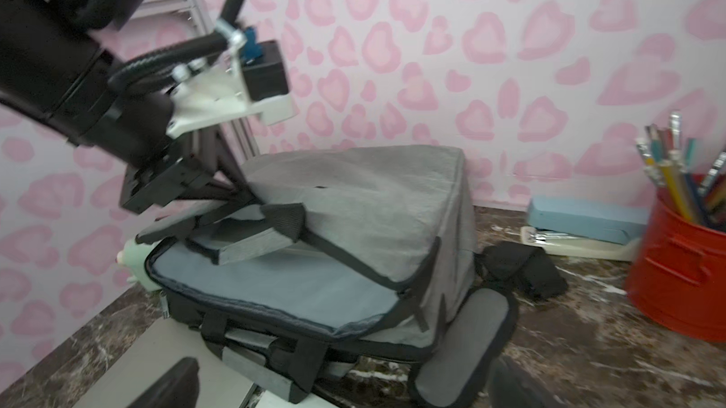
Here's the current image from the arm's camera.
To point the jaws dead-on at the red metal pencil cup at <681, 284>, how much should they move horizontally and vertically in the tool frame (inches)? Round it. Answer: right: 12 in / down: 4 in
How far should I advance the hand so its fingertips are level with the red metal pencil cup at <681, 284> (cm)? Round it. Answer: about 15 cm
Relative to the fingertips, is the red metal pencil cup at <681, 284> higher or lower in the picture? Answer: higher
